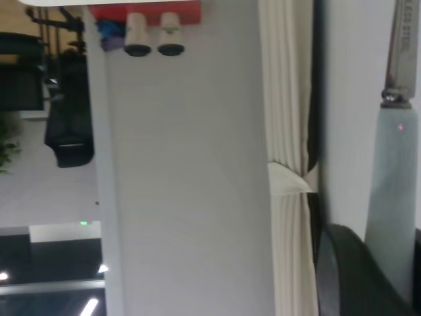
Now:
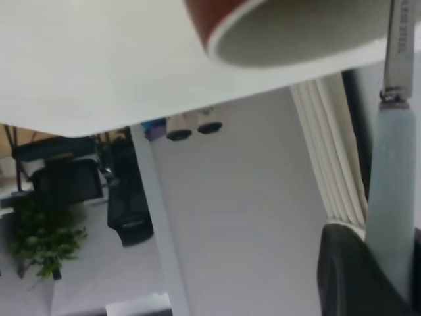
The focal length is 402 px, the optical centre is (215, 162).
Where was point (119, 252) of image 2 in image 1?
[53, 173]
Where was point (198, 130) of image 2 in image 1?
[159, 49]
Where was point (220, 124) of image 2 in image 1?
[183, 48]
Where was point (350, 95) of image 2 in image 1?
[316, 42]
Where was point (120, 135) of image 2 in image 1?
[72, 48]
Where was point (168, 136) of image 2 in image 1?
[125, 49]
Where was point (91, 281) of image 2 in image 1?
[19, 197]
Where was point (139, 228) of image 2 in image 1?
[78, 150]
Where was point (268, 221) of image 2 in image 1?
[213, 155]
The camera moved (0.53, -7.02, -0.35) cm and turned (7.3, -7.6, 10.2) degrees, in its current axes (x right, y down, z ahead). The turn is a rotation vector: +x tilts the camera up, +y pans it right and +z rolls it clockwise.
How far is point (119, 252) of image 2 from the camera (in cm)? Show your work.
Match in image 1: (53, 173)
Lens distortion: small
Corrected for the turn = (53, 173) rotated by (-7.3, 7.6, -10.2) degrees = (119, 246)
Disparity in y = 246 - 252 = -6 px, too small to triangulate
Depth by eye ≈ 427.9 cm
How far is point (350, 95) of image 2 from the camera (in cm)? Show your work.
Match in image 1: (316, 42)
Lens distortion: small
Corrected for the turn = (316, 42) rotated by (-7.3, 7.6, -10.2) degrees = (351, 72)
Disparity in y = 72 - 95 = -23 px
Pixels from centre = 72 - 162 = -90 px
Depth = (focal length × move down - pixels from centre × move ahead) / disparity = (402 × (-7.02) - (-90) × (-0.35)) / (-23) = (-2822.04 - 31.5) / (-23) = -2853.54 / (-23) = 124.1 cm
